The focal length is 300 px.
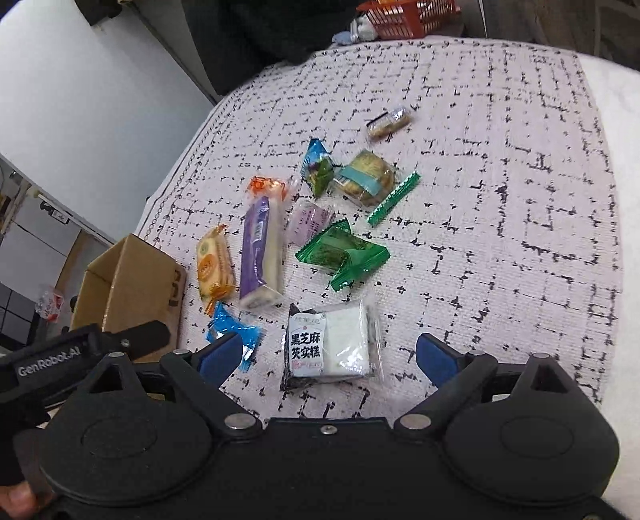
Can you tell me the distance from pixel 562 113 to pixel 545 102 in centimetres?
2.4

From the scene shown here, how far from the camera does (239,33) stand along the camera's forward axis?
0.42 m

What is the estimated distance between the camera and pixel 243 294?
0.27 m

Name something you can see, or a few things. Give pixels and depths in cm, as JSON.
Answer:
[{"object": "black-and-white sesame cake packet", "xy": [332, 348], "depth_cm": 19.8}]

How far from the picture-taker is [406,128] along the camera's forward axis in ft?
0.97

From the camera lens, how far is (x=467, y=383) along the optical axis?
7.0 centimetres

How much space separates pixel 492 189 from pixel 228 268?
27.0 cm

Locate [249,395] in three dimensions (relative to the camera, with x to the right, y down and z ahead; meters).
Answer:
(-0.069, 0.115, 0.238)

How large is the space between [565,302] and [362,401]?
0.539 feet

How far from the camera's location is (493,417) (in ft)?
0.17

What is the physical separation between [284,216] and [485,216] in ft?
0.66

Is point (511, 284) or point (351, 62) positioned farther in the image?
point (351, 62)

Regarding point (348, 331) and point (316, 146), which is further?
point (316, 146)

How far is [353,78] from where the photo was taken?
38.0 centimetres

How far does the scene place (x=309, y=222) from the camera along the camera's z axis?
262 millimetres

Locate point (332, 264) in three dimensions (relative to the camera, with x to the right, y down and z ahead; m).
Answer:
(0.003, 0.001, 0.233)

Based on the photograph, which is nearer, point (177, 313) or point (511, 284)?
point (511, 284)

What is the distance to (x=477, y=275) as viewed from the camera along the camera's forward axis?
7.79 inches
